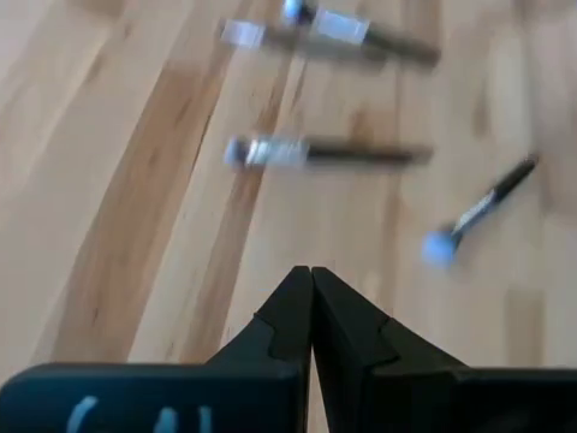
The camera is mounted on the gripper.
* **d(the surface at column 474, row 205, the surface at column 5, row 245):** 31.1 centimetres
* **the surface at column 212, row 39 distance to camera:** 30.1 centimetres
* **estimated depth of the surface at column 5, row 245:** 20.6 centimetres
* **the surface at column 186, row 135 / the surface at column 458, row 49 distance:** 27.5 centimetres
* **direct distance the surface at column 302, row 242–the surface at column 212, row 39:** 17.5 centimetres
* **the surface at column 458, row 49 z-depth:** 37.1 centimetres
